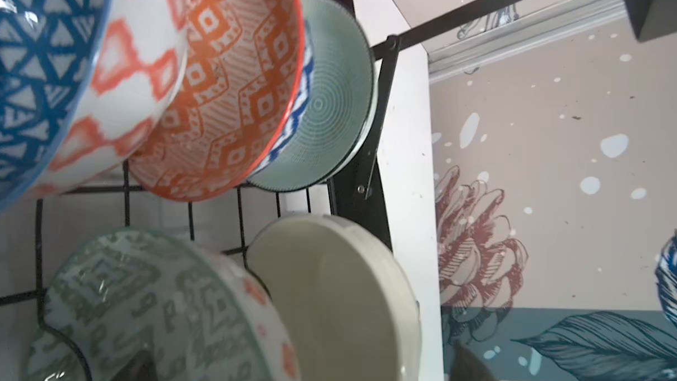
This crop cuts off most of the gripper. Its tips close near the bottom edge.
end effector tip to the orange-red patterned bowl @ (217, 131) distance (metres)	0.14
